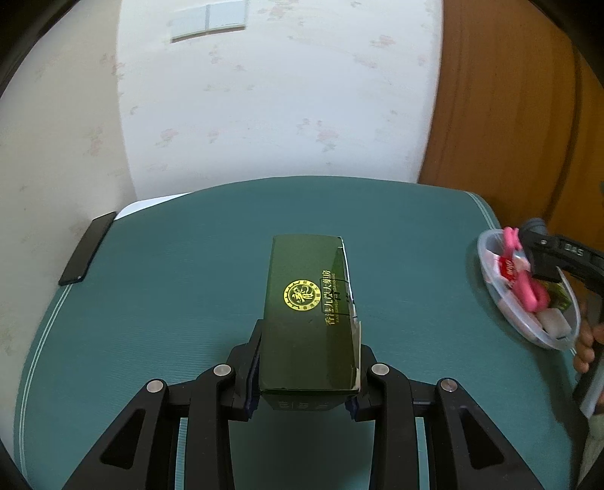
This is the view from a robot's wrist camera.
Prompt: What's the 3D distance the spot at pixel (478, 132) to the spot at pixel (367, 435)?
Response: 58.6 centimetres

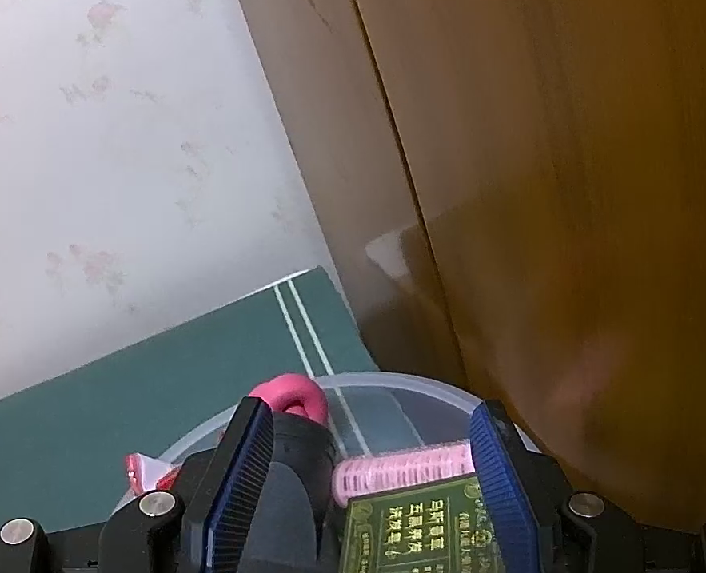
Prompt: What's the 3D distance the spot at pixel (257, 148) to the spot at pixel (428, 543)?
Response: 53.9 centimetres

